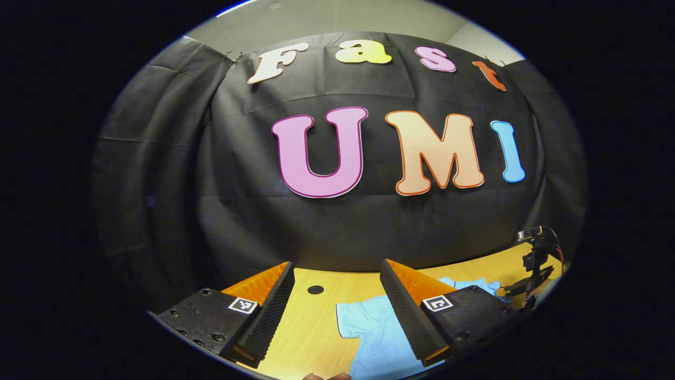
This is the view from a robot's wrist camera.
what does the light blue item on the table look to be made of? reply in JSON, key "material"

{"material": "fabric"}

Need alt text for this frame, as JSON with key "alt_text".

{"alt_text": "Fisheye view of a two-jaw gripper over a wooden table with a light blue garment, facing a black curtain with colourful letters reading Fast UMI"}

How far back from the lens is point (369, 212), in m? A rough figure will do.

Estimated at 0.49m.

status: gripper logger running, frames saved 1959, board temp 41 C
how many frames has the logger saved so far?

1959 frames

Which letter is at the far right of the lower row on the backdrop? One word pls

I

